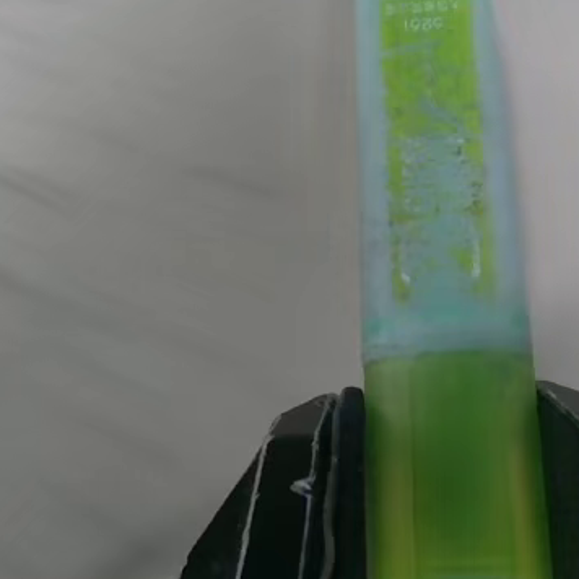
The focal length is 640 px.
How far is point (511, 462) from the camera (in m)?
0.085
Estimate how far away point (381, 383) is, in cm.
9.0
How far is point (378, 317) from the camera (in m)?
0.092
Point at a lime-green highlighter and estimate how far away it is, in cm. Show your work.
Position in the image: (438, 197)
Opposite edges: (363, 289), (522, 278)
Size in the image = √((522 − 363)² + (289 − 278)²) = 159 px
Real size ≈ 2.3 cm
Depth = focal length × real size ÷ size in the image = 640 × 2.3 ÷ 159 = 9.3 cm
